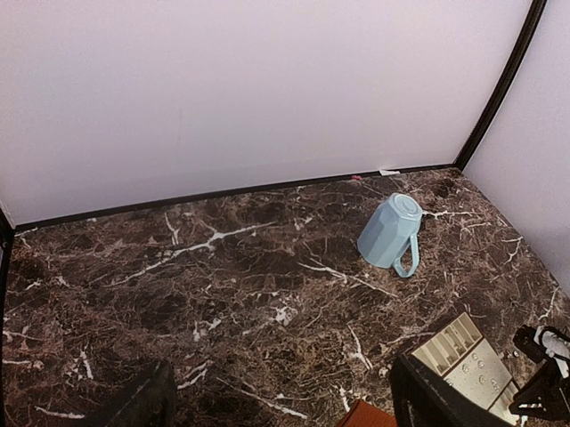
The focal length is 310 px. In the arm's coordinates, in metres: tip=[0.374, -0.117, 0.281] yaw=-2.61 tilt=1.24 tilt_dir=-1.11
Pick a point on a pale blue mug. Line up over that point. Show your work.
Pale blue mug: at (390, 231)
Spot straight below the gripper: below the picture
Error right in the picture ≈ 0.205 m
Error up in the picture ≈ 0.272 m
Picture right, in the arm's axes = (cos(yaw), sin(yaw)) = (cos(-2.61), sin(-2.61)) = (-0.862, -0.507)
Picture up, in the arm's axes = (-sin(yaw), cos(yaw)) = (0.507, -0.862)
Move = error right × picture right + error up × picture up = 0.205 × (-0.862, -0.507) + 0.272 × (0.507, -0.862) = (-0.039, -0.338) m
Target = tip + move = (0.374, -0.117) + (-0.039, -0.338) = (0.335, -0.455) m
Length of the move = √((-0.039)² + (-0.338)²) = 0.340 m
Lined up before the move (within 0.02 m)? 0.340 ≥ 0.02, so no
